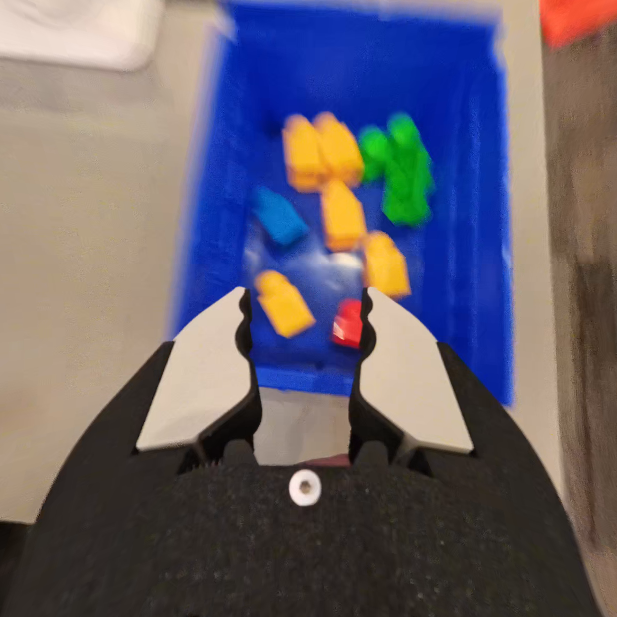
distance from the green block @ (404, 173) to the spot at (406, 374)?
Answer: 24.9 cm.
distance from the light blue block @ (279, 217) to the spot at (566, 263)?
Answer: 130.6 cm.
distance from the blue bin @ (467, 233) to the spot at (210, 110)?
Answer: 21.5 cm.
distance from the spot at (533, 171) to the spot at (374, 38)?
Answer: 22.6 cm.
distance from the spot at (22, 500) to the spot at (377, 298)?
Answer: 36.6 cm.
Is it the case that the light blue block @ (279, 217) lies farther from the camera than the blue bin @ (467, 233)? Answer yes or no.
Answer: Yes.
